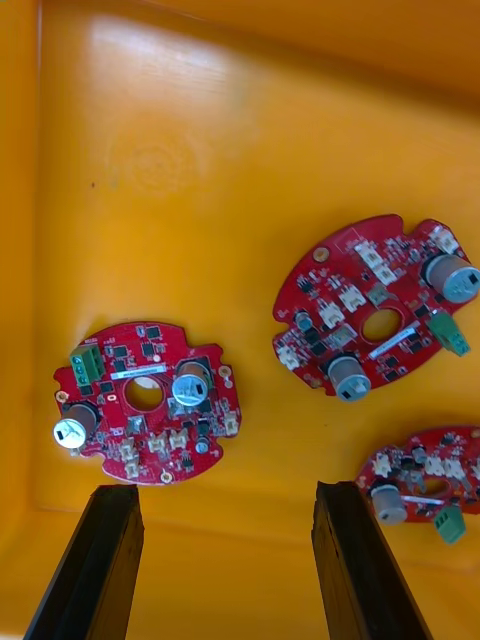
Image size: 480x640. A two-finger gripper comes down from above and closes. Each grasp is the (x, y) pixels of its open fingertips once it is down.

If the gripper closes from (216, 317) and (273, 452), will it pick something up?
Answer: No

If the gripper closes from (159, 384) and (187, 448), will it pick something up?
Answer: No

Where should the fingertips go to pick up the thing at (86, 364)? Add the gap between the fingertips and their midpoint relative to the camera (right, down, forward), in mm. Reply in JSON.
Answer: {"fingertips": [[170, 338], [227, 470]], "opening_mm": 88, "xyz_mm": [-15, 52, 203]}

